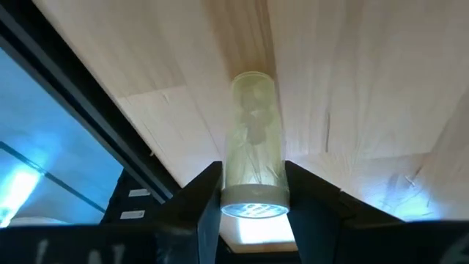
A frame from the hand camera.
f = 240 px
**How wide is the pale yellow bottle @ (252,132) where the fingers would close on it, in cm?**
2

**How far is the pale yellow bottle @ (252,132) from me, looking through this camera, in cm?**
10

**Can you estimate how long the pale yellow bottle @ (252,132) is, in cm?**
7

